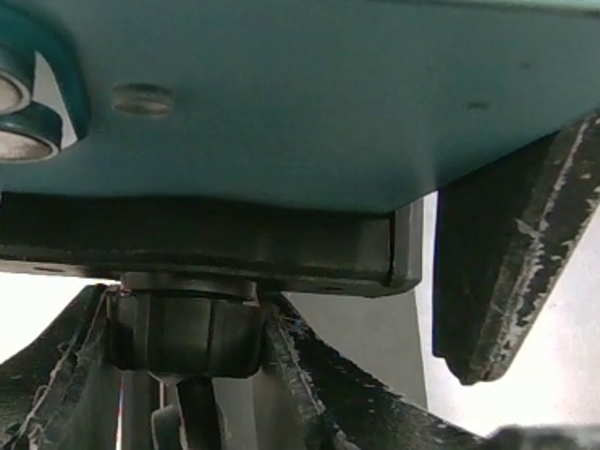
<question>How far back from the lens is point (73, 377) in millimetres? Digits only.</question>
<answer>90</answer>
<question>How far back from the lens is point (563, 318) in millimetres? Digits only.</question>
<answer>404</answer>
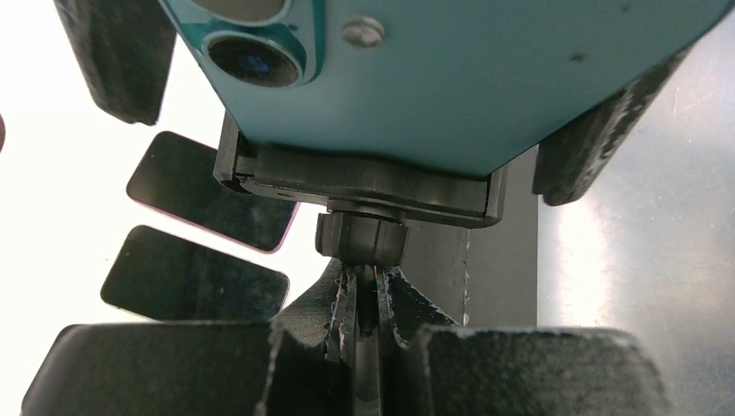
<question>How far back from the lens is point (268, 374) in millimetres? Digits only.</question>
<answer>31</answer>
<question>How far back from the lens is point (475, 36) in millimetres? Digits only.</question>
<answer>55</answer>
